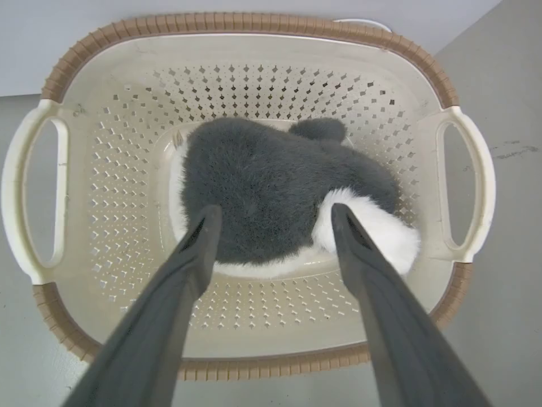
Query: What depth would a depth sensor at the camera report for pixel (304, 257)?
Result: 23.7 centimeters.
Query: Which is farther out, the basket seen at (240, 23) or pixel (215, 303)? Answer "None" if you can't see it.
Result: Pixel (215, 303).
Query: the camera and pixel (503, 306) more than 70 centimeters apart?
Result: Nope.
